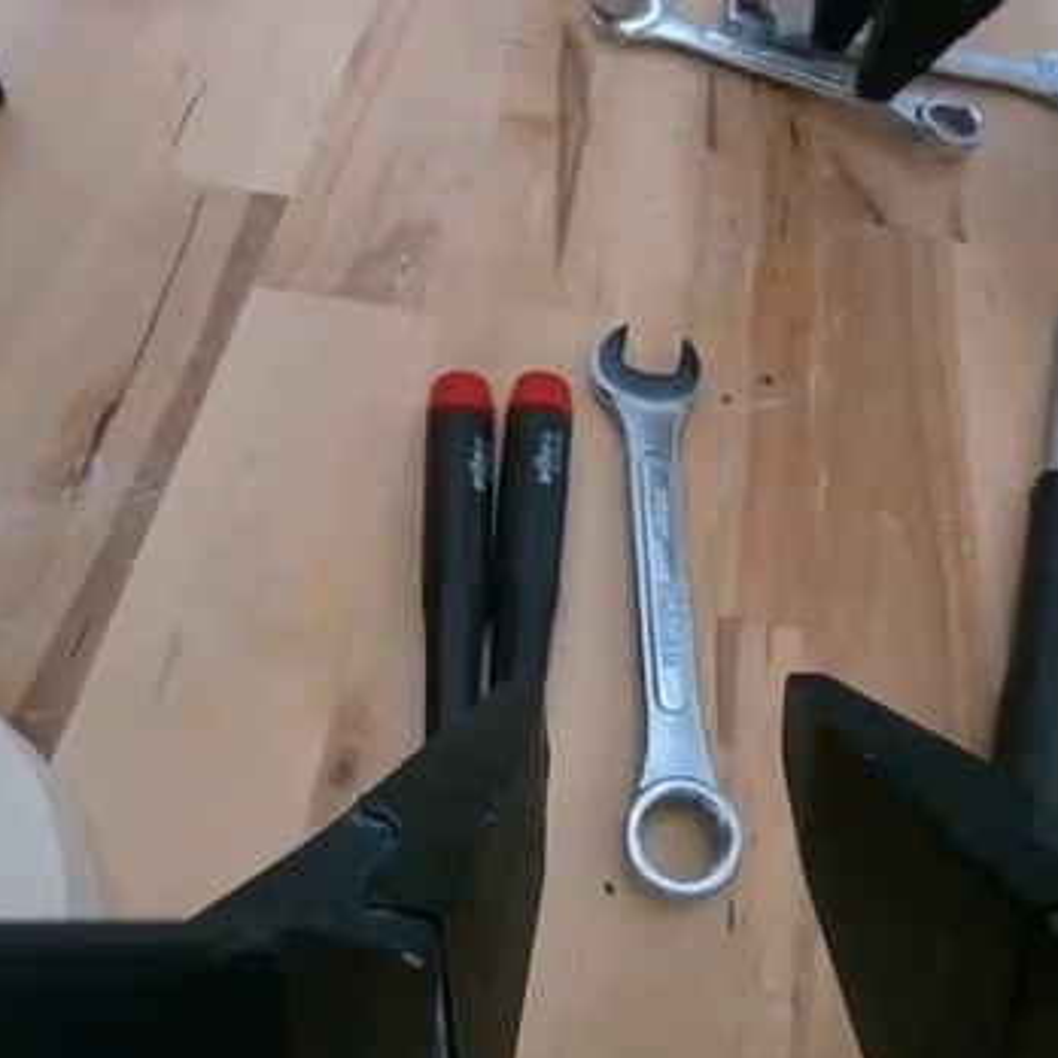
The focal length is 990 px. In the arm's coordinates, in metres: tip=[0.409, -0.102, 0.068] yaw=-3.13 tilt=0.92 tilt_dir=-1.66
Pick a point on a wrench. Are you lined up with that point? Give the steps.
Wrench: at (649, 396)
Spot straight below the gripper: (584, 892)
Error right in the image: about 0.014 m
Error up in the image: about 0.108 m
Image right, in the arm's axes = (cos(yaw), sin(yaw)) = (cos(-3.13), sin(-3.13)) = (-1.000, -0.012)
Image up, in the arm's axes = (-sin(yaw), cos(yaw)) = (0.012, -1.000)
Move = error right * image right + error up * image up = 0.014 * (-1.000, -0.012) + 0.108 * (0.012, -1.000) = (-0.013, -0.108) m
New position = tip + move = (0.409, -0.102) + (-0.013, -0.108) = (0.396, -0.210) m
Length of the move = sqrt((-0.013)^2 + (-0.108)^2) = 0.109 m
Lined up (within 0.02 m)? 0.109 >= 0.02, so no
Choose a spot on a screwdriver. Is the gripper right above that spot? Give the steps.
Screwdriver: at (1035, 700)
Spot straight below the gripper: (584, 892)
Error right in the image: about 0.086 m
Error up in the image: about 0.036 m
Image right, in the arm's axes = (cos(yaw), sin(yaw)) = (cos(-3.13), sin(-3.13)) = (-1.000, -0.012)
Image up, in the arm's axes = (-sin(yaw), cos(yaw)) = (0.012, -1.000)
Move = error right * image right + error up * image up = 0.086 * (-1.000, -0.012) + 0.036 * (0.012, -1.000) = (-0.086, -0.037) m
New position = tip + move = (0.409, -0.102) + (-0.086, -0.037) = (0.323, -0.139) m
Length of the move = sqrt((-0.086)^2 + (-0.037)^2) = 0.094 m
Lined up (within 0.02 m)? 0.094 >= 0.02, so no
